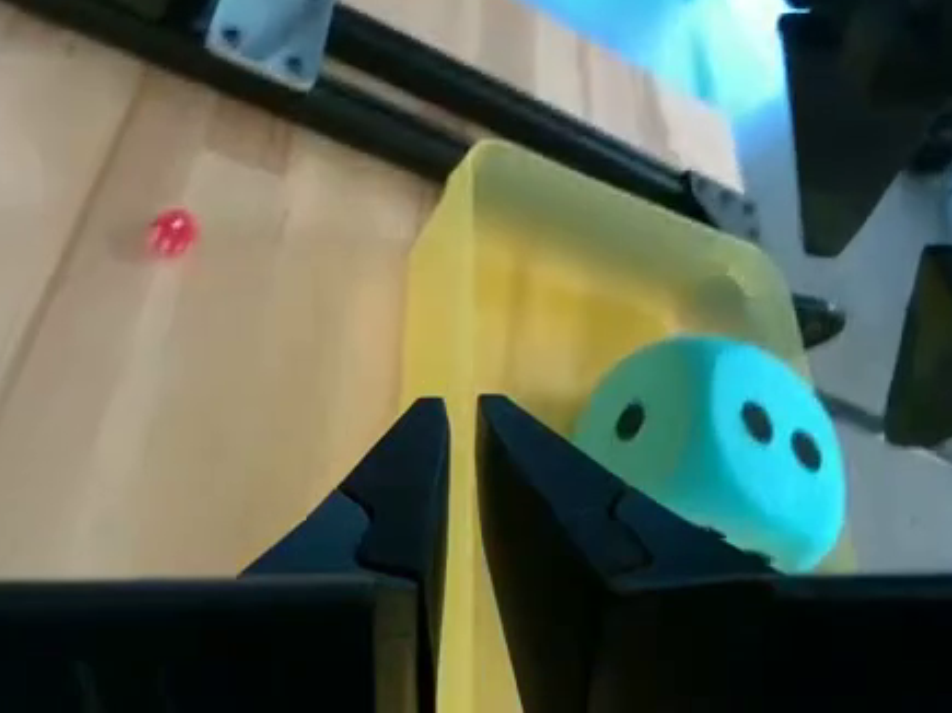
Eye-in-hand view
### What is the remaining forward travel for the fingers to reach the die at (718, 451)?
12.9 cm

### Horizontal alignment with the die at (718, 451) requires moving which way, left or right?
right

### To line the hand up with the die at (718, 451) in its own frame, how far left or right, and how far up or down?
right by 10.3 cm; down by 8.2 cm

